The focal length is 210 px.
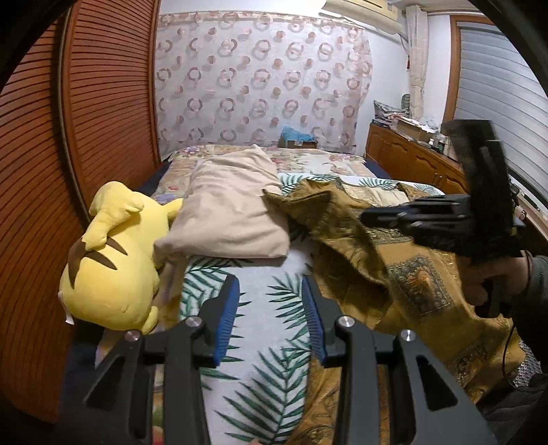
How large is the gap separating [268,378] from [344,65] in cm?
245.5

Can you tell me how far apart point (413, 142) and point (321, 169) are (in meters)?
1.10

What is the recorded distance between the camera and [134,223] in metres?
0.44

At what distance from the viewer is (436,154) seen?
129.8 cm

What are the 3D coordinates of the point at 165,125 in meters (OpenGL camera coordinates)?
(-1.089, 1.046, -1.785)

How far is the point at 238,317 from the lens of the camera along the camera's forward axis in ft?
0.61

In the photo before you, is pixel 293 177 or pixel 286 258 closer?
pixel 286 258

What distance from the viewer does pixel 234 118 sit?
1883 mm

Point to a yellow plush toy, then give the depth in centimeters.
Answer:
(113, 260), 34.2 centimeters

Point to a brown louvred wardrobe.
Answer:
[69, 137]

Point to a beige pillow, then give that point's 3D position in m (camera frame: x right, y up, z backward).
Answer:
(229, 205), at (-0.056, 0.029, -0.275)

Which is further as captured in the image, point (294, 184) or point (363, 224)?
point (294, 184)

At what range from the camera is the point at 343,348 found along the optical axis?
65 mm

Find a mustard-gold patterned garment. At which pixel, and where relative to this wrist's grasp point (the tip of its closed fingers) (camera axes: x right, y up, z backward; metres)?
(404, 274), offset (0.177, -0.028, -0.105)

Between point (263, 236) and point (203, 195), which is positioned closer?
point (263, 236)

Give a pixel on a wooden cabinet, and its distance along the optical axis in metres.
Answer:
[411, 161], 1.543 metres

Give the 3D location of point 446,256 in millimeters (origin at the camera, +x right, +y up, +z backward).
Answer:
(301, -50, -267)

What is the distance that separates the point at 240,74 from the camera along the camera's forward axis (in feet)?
5.30

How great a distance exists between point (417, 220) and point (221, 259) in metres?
0.21

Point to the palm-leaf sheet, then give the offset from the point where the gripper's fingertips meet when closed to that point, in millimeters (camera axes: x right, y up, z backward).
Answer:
(267, 370), offset (-3, -86, -18)

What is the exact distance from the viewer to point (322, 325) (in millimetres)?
76

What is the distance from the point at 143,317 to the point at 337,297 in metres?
0.40

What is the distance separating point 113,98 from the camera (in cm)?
53.1
